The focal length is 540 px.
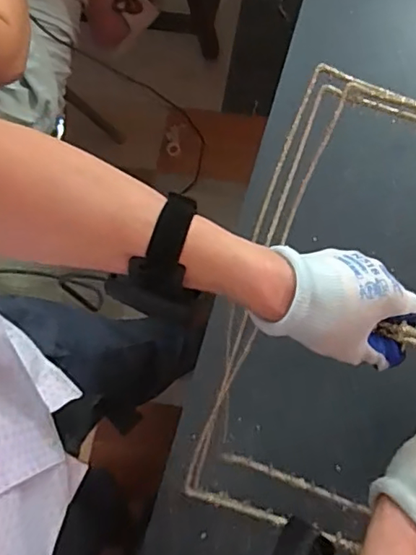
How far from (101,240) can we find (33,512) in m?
0.17

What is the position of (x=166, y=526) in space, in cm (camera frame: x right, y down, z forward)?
(-3.4, 23.5, 61.1)

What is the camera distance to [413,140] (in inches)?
24.94

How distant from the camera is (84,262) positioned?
365mm

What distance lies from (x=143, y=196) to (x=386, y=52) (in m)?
0.50

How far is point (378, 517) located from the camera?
40.2 cm

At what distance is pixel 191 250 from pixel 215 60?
1230mm

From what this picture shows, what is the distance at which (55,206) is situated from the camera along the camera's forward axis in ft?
1.08

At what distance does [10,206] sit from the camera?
0.32 meters

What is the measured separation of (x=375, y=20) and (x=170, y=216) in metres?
0.52

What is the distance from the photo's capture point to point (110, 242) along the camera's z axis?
0.35 metres

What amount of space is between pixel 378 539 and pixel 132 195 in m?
0.28

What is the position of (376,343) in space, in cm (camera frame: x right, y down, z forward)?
(12.8, 4.7, 41.1)

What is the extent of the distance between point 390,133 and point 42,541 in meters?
0.53

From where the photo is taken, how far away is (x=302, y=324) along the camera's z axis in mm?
372

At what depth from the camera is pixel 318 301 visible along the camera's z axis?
368mm

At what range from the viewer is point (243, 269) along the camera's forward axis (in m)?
0.36

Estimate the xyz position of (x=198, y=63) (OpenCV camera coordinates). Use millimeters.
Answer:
(-30, -603, 1433)
